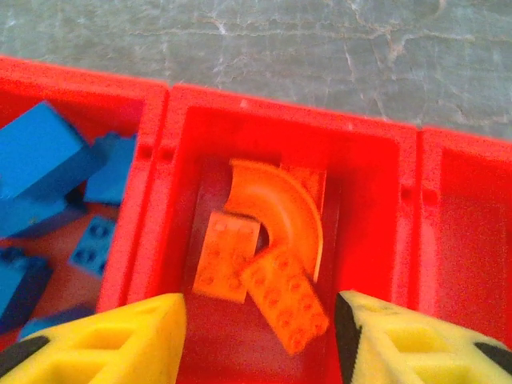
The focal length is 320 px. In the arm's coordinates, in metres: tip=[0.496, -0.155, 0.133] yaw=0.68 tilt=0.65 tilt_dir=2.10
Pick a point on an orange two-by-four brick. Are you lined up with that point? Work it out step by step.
Orange two-by-four brick: pixel (232, 235)
Where the gripper would land, going straight down: (240, 283)
Error right in the image: about -0.004 m
Error up in the image: about 0.028 m
Image right, in the arm's axes = (cos(yaw), sin(yaw)) = (cos(0.68), sin(0.68)) = (0.778, 0.629)
Image up, in the arm's axes = (-sin(yaw), cos(yaw)) = (-0.629, 0.778)
Move = error right * image right + error up * image up = -0.004 * (0.778, 0.629) + 0.028 * (-0.629, 0.778) = (-0.021, 0.019) m
New position = tip + move = (0.496, -0.155) + (-0.021, 0.019) = (0.475, -0.136) m
Distance to move = sqrt((-0.021)^2 + 0.019^2) = 0.028 m
Lined up (within 0.02 m)? 0.028 >= 0.02, so no
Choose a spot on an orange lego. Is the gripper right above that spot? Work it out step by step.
Orange lego: pixel (266, 194)
Where the gripper would land, going straight down: (240, 283)
Error right in the image: about 0.016 m
Error up in the image: about 0.053 m
Image right, in the arm's axes = (cos(yaw), sin(yaw)) = (cos(0.68), sin(0.68)) = (0.778, 0.629)
Image up, in the arm's axes = (-sin(yaw), cos(yaw)) = (-0.629, 0.778)
Move = error right * image right + error up * image up = 0.016 * (0.778, 0.629) + 0.053 * (-0.629, 0.778) = (-0.021, 0.051) m
New position = tip + move = (0.496, -0.155) + (-0.021, 0.051) = (0.475, -0.104) m
Distance to move = sqrt((-0.021)^2 + 0.051^2) = 0.055 m
Lined up (within 0.02 m)? 0.055 >= 0.02, so no
